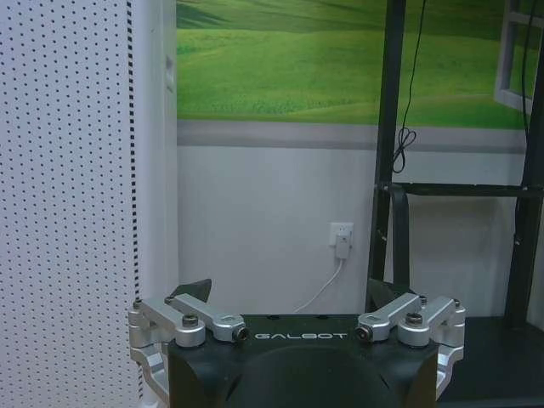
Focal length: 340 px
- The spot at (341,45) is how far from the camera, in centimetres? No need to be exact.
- Its depth is about 110 centimetres.
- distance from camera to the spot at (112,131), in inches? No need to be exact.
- 23 inches, roughly.
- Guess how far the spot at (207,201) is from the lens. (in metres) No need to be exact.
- Its depth is about 1.15 metres.
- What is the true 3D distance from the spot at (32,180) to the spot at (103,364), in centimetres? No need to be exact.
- 37 centimetres or so.
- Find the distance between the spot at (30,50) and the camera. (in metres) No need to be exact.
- 0.56 metres.
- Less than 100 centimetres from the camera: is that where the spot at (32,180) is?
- Yes
